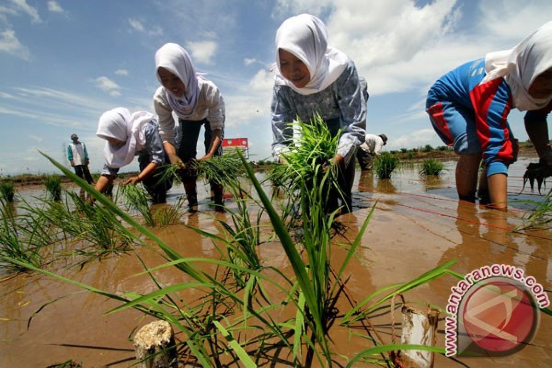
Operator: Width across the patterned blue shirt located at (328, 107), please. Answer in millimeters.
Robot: About 404mm.
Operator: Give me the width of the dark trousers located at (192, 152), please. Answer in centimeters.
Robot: 30.0cm or so.
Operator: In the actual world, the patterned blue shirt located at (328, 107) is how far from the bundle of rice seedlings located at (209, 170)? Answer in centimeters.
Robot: I get 76.7cm.
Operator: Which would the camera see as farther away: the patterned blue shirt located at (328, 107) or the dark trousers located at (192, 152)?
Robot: The more distant is the dark trousers.
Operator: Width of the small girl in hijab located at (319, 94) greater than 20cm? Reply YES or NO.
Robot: YES
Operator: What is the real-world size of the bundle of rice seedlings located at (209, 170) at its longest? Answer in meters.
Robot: 0.477m, roughly.
